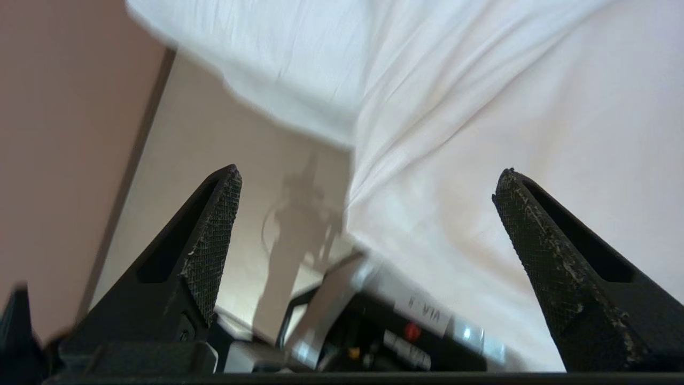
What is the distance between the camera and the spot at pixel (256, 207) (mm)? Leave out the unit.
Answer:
1199
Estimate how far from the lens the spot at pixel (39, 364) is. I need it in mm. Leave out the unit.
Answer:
414
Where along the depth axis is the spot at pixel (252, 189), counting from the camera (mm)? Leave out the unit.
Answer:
1214
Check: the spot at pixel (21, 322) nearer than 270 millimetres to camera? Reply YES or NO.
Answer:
NO.
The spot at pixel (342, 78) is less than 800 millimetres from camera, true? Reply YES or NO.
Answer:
YES.
